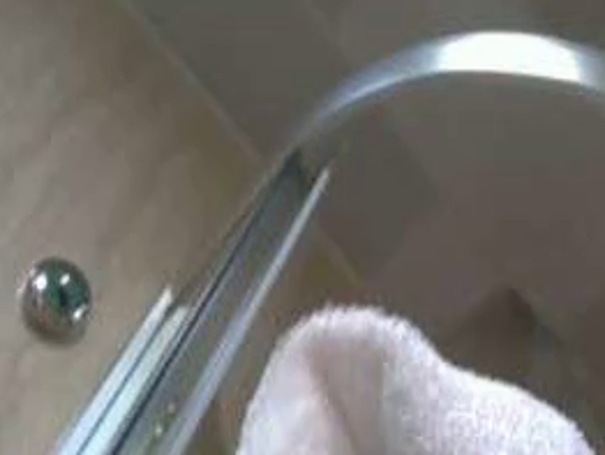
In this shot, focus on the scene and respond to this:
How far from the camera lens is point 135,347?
4.325 feet

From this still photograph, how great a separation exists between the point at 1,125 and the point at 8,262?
19.1 cm

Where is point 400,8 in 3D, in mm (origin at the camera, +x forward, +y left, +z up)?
(1375, -176, 294)

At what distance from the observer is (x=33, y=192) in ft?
4.511

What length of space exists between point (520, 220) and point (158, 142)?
0.705 m

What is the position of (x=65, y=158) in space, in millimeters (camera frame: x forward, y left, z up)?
(1433, 394, 84)

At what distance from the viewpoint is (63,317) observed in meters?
1.294

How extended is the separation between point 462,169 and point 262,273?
631 millimetres

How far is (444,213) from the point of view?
149.6 centimetres

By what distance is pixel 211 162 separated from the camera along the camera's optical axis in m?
1.611

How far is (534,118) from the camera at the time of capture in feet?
4.338

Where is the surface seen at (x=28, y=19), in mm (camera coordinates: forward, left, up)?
(1512, 469, 269)

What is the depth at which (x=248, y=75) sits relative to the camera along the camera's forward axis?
1.581m

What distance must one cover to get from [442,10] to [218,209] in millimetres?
536

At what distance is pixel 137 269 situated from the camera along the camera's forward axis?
141.7cm

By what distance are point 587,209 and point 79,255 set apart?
89.5 cm

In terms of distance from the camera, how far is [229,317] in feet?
2.895

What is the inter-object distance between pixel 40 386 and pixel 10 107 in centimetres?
38.3
